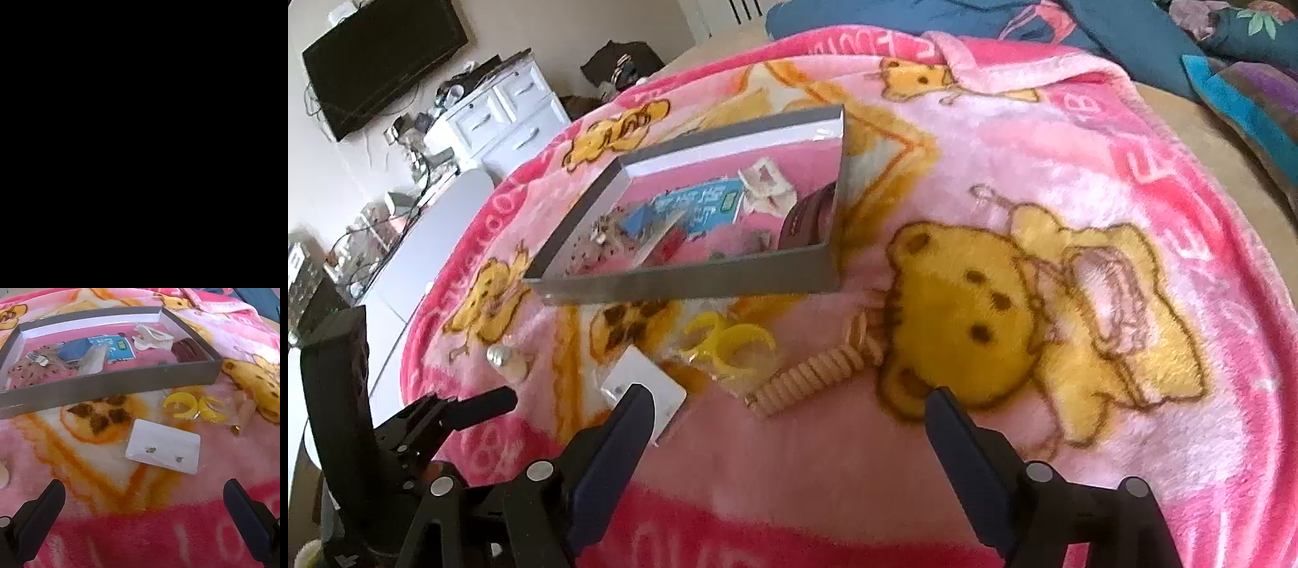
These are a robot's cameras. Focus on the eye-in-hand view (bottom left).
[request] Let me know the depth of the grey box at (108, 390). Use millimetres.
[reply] About 212 mm
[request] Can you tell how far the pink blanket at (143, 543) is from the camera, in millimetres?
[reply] About 129 mm
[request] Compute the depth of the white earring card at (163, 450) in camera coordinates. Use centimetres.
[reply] About 16.8 cm
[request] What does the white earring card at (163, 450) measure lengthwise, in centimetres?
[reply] About 6.5 cm
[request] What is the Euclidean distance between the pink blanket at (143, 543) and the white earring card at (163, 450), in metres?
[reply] About 0.080 m
